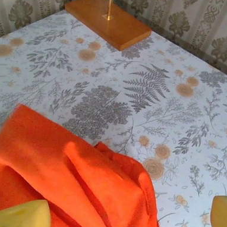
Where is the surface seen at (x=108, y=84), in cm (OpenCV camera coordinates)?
(-0.9, -6.1, 49.8)

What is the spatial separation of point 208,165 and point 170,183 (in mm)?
85

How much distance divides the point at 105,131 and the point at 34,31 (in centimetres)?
32.6

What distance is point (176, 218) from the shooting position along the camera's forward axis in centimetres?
34.2

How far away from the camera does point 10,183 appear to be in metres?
0.28

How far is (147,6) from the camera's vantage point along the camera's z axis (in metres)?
0.68

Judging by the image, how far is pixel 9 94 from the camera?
448mm

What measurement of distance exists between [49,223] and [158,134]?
358 millimetres

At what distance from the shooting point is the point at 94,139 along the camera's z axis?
41.0 centimetres

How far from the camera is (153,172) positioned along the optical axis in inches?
15.16

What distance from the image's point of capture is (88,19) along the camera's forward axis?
61.4 cm

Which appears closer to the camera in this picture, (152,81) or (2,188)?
(2,188)

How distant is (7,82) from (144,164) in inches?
12.13

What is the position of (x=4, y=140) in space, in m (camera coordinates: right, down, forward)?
(-0.125, 0.031, 0.271)

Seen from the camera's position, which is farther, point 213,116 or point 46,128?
point 213,116

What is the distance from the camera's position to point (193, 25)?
620mm

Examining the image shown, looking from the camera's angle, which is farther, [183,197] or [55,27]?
[55,27]
